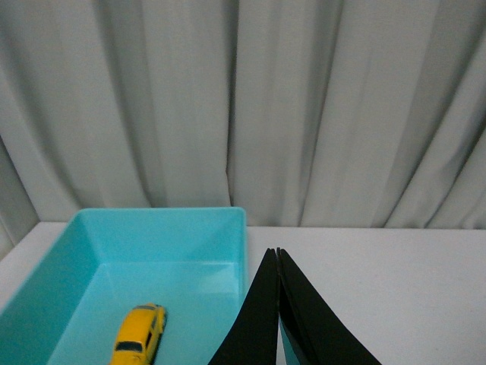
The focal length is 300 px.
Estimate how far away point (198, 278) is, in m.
0.454
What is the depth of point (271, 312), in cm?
7.0
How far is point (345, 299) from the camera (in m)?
0.427
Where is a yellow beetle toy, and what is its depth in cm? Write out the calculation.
Position in the image: (140, 336)
Opposite edges: (119, 330), (159, 342)
Size in pixels = √((159 - 119)² + (342 - 330)²) = 42 px
Actual size ≈ 4.9 cm
Distance from the camera = focal length × actual size / size in pixels = 300 × 4.9 / 42 = 35.0 cm
